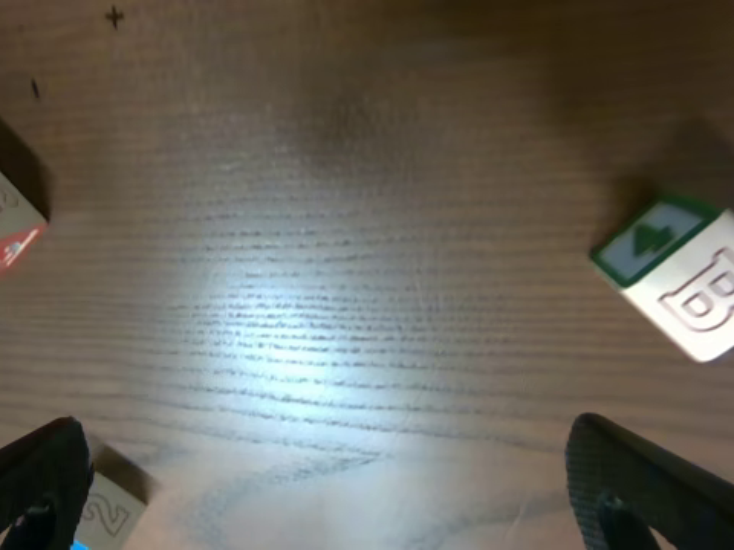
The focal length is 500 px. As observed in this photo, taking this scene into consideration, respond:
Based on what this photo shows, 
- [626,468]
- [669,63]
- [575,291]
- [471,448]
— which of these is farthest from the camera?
[471,448]

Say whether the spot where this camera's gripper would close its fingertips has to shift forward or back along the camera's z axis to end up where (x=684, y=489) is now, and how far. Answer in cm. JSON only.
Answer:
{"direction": "back", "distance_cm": 2.6}

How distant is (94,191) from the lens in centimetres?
16.5

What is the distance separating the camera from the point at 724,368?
0.561 ft

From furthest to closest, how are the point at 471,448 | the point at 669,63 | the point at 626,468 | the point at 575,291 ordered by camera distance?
the point at 471,448, the point at 575,291, the point at 669,63, the point at 626,468

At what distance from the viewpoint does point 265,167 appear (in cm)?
15.9

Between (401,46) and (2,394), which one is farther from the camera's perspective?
(2,394)

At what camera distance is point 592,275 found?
16.4cm

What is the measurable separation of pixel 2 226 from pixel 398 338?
0.451 ft

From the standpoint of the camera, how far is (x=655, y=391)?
175 millimetres

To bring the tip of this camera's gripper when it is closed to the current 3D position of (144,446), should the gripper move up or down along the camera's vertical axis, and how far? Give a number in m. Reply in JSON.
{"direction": "down", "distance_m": 0.038}

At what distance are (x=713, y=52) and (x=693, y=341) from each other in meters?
0.078

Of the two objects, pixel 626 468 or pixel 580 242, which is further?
pixel 580 242

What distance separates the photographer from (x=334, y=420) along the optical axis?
18.9cm

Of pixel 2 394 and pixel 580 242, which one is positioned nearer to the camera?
pixel 580 242

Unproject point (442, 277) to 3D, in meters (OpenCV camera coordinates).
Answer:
(0.024, 0.001, 0.167)

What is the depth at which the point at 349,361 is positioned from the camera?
0.590 feet

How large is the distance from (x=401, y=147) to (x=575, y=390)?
0.102 meters

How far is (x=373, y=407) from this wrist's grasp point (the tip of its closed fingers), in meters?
0.093

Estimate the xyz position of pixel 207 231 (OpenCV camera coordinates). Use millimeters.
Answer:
(-55, -15, 167)

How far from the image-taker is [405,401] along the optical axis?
184 mm

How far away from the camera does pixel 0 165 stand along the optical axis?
0.164 meters

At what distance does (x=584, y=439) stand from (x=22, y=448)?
3.78 inches

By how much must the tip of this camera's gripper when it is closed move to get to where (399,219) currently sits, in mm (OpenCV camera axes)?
(20, -52, 67)

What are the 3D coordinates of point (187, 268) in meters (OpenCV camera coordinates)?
(-0.064, -0.002, 0.172)

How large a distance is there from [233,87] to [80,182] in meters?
0.065
